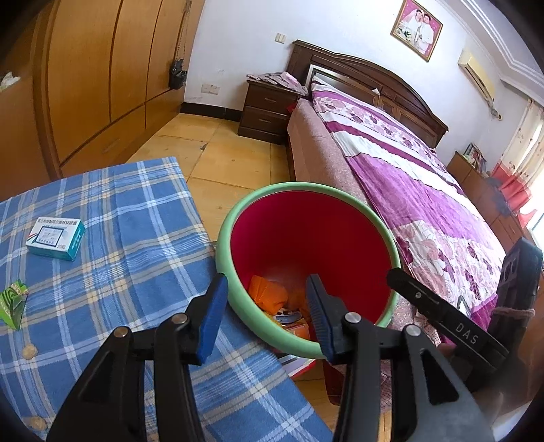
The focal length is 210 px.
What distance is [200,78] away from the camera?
5.129 feet

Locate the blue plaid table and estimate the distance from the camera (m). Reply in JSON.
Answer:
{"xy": [136, 272], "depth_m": 0.182}

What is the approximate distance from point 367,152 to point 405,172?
0.771 feet

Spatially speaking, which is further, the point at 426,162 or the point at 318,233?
the point at 426,162

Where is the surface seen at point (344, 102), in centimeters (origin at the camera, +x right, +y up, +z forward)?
(62.3, 101.3, 142.9)

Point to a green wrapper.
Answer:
(14,303)

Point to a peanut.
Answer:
[29,350]

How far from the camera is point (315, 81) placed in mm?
1463

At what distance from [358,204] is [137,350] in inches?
12.66

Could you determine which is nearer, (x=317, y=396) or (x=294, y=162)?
(x=317, y=396)

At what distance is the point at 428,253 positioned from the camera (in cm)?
39.9

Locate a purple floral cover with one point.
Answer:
[425,204]

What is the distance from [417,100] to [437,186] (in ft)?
4.564

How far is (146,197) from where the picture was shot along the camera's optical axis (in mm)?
255

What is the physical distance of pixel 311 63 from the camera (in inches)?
57.13

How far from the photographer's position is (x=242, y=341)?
0.171 metres

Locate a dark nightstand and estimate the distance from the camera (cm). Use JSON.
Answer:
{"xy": [269, 112], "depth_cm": 154.6}

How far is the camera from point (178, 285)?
0.190m

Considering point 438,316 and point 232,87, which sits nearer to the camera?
point 438,316

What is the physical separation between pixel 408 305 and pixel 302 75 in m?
1.949

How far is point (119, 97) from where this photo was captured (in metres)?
0.716

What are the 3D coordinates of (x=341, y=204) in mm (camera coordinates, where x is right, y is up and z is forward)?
(114, 32, 319)
